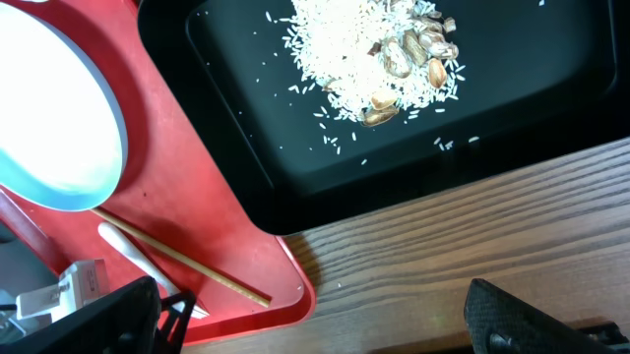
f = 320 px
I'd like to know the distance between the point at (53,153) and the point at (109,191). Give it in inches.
2.9
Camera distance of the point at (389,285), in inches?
12.0
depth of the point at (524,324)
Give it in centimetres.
6.9
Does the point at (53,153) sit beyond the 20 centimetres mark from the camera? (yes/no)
yes
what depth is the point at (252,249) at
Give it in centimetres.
31.5
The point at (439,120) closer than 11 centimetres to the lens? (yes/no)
no
